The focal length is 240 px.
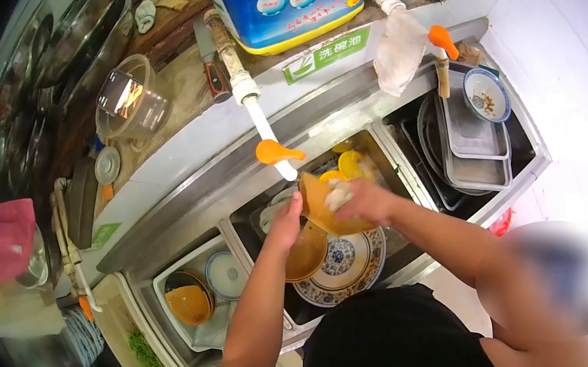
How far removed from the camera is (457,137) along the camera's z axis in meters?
0.596

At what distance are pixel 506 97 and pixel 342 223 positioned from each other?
69.9cm

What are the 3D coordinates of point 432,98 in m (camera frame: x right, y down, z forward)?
(0.444, -0.289, 0.652)

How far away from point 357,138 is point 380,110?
0.528 feet

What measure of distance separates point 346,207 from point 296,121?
0.278 metres

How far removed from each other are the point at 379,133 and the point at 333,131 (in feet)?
0.454

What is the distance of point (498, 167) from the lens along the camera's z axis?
1.839 feet

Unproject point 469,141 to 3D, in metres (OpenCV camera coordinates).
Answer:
(0.544, -0.140, 0.590)

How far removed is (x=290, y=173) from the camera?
13.76 inches

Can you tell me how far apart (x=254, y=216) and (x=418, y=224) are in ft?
2.068

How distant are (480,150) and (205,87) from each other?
30.55 inches

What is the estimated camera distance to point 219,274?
830 millimetres

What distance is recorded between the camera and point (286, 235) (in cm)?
43.6

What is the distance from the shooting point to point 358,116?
0.669 metres

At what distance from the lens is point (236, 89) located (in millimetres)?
352

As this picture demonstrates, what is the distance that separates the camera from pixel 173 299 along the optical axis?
2.567 feet

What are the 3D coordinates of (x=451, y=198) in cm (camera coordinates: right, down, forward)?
(51.5, 4.8, 66.2)

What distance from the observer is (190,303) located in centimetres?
78.0
